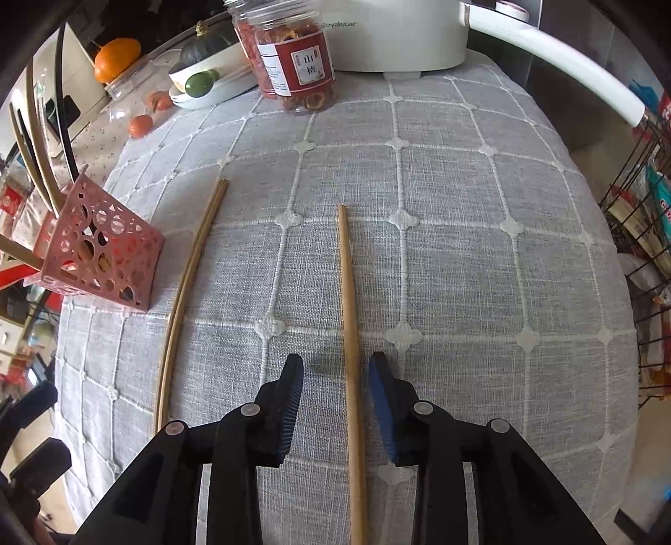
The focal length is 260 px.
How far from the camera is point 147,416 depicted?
0.129m

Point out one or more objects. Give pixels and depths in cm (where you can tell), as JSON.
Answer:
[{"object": "cloth-covered worktop", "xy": [482, 252], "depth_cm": 12.9}, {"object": "single wooden chopstick", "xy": [349, 336], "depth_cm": 12.7}, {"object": "jars", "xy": [294, 55]}]

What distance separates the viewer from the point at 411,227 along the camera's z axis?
141mm

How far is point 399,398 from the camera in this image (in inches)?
3.33

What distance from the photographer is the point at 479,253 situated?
130mm

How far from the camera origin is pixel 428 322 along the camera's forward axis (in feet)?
0.406

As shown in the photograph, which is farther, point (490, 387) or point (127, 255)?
point (127, 255)

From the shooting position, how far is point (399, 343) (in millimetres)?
122

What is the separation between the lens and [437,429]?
0.220 ft

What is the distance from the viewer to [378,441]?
10.9 cm

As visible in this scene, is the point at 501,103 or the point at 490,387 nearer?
the point at 490,387

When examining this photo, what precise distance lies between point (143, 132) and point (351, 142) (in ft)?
1.138

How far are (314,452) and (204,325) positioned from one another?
0.322 ft

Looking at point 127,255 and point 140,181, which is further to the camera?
point 140,181

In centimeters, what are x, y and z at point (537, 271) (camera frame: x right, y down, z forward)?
(11.9, -1.4, 11.9)

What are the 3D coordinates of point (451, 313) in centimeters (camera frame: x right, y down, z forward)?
(5.8, 0.9, 12.3)

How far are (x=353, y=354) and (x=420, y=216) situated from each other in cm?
8.8

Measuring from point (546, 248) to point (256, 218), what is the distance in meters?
0.191
